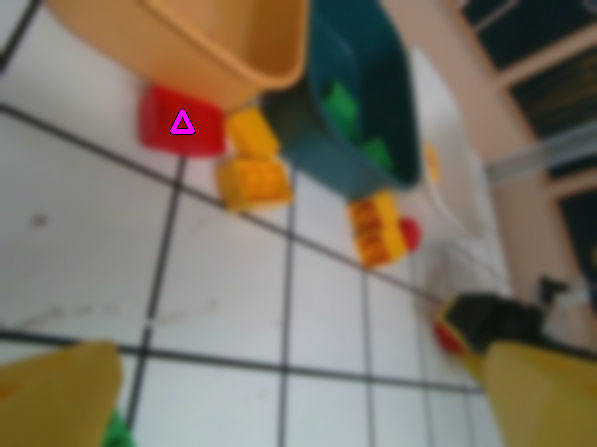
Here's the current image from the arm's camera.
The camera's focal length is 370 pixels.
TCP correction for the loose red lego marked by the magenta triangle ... 7.1 centimeters to the left, 3.0 centimeters up
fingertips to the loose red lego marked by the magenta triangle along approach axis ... 15.5 centimeters
